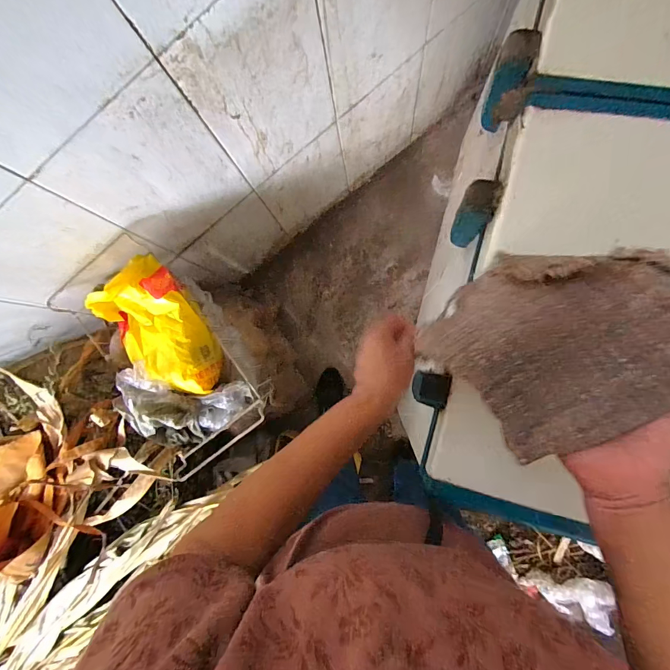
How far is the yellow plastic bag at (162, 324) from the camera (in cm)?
75.0
